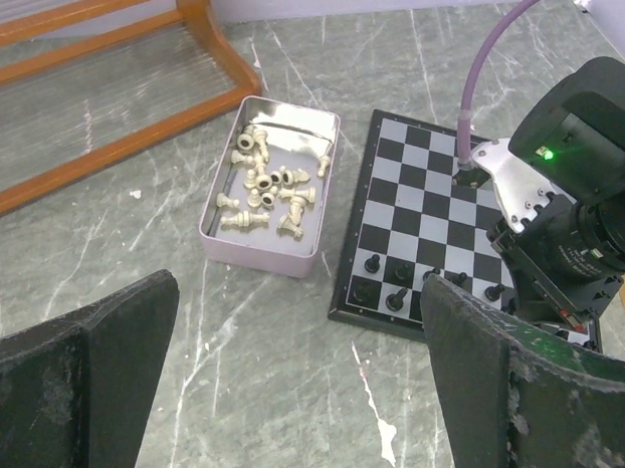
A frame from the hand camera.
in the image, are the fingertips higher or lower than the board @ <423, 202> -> The fingertips are lower in the image.
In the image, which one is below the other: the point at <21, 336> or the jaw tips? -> The point at <21, 336> appears below the jaw tips in the image.
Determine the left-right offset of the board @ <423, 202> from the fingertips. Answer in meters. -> 0.128 meters to the right or so.
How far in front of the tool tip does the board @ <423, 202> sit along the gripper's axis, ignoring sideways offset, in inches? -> Something like 10.2 inches.
